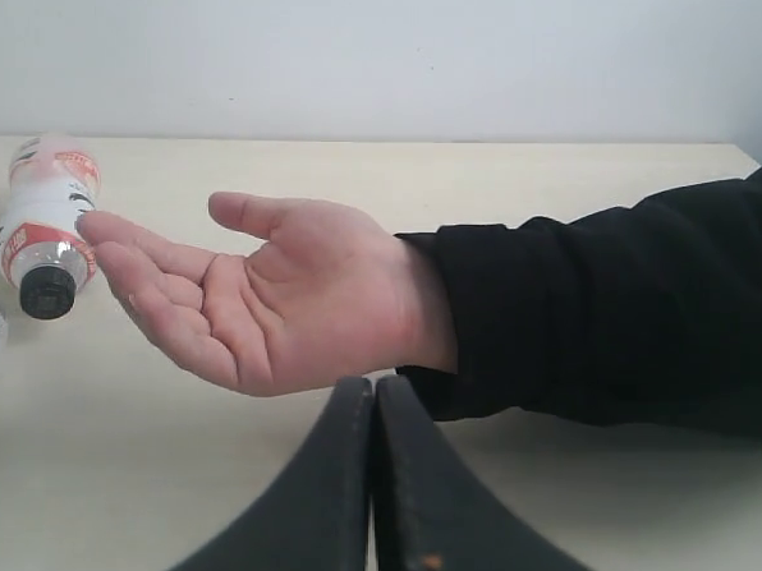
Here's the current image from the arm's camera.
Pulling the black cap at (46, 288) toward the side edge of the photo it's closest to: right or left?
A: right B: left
B
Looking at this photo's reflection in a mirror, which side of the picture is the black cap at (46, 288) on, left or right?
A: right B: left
A
